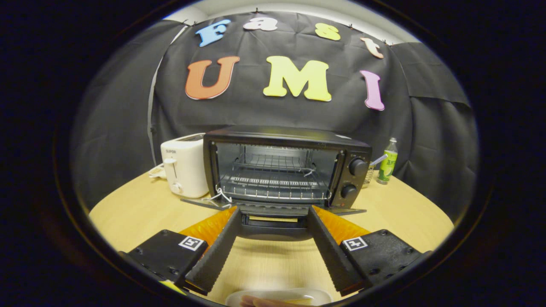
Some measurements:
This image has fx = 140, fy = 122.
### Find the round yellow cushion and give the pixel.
No round yellow cushion in view, so I can't say.

